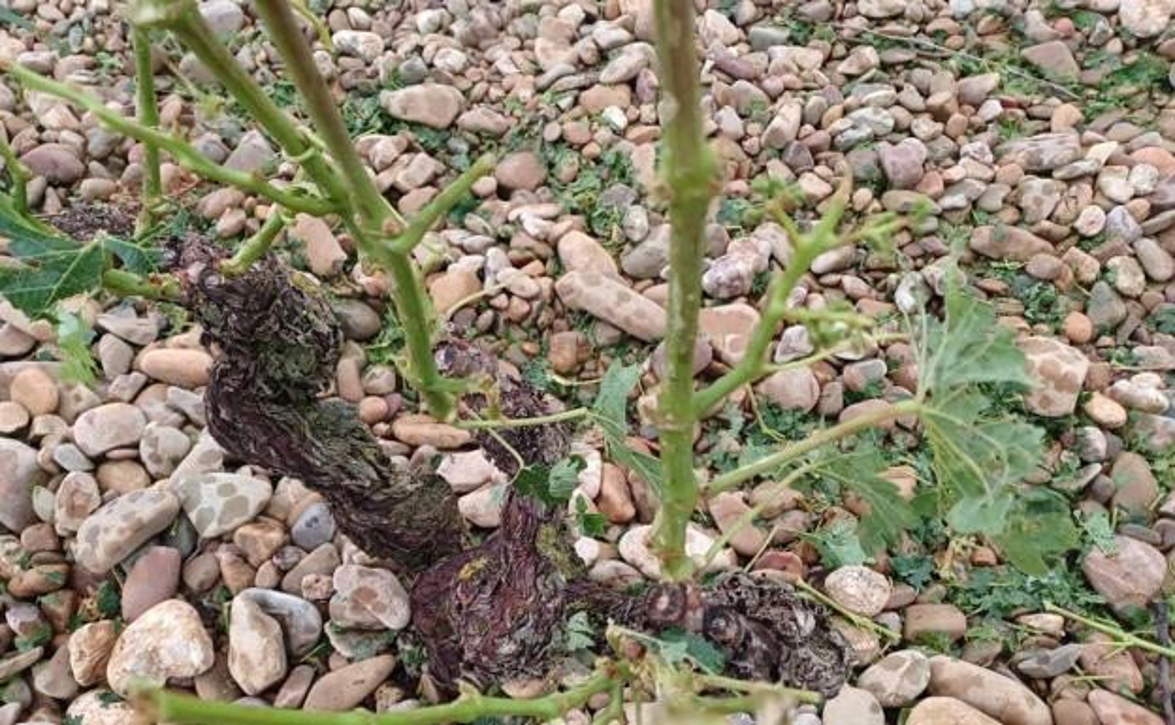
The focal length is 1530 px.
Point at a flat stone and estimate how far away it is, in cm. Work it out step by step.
Location: (612, 304)
Edges: (560, 279), (663, 328)
Span in the image = √((663 − 560)² + (328 − 279)²) = 114 px
Real span ≈ 8.6 cm
Distance = focal length × real span / span in the image = 1530 × 8.6 / 114 = 115.4 cm
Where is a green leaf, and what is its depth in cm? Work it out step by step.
Location: (620, 424)
Edges: (609, 368), (658, 492)
Span in the image = √((658 − 609)² + (492 − 368)²) = 133 px
Real span ≈ 7.3 cm
Distance = focal length × real span / span in the image = 1530 × 7.3 / 133 = 84.0 cm
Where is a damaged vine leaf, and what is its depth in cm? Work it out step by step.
Location: (987, 435)
Edges: (949, 273), (1029, 571)
Span in the image = √((1029 − 949)² + (571 − 273)²) = 309 px
Real span ≈ 13.8 cm
Distance = focal length × real span / span in the image = 1530 × 13.8 / 309 = 68.3 cm
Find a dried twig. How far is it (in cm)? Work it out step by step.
Location: (955, 55)
Edges: (829, 23), (1079, 96)
Span in the image = √((1079 − 829)² + (96 − 23)²) = 260 px
Real span ≈ 23.1 cm
Distance = focal length × real span / span in the image = 1530 × 23.1 / 260 = 135.9 cm
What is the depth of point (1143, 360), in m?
1.132
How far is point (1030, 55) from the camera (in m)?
1.330
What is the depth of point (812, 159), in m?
1.272
